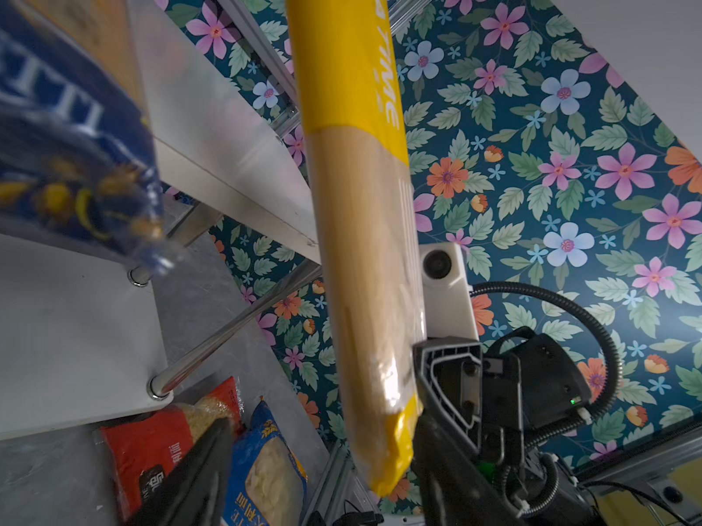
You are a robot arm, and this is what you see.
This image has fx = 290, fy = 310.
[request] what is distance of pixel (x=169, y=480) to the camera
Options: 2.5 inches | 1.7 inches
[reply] 2.5 inches
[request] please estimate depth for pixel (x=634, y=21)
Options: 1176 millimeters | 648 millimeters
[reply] 648 millimeters
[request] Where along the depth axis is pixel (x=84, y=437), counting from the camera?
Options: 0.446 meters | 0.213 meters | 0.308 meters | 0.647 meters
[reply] 0.308 meters
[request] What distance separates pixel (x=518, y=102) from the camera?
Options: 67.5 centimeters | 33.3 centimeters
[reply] 67.5 centimeters
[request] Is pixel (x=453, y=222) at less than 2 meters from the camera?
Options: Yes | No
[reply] Yes
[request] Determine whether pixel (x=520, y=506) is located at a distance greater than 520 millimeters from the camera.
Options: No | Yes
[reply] No
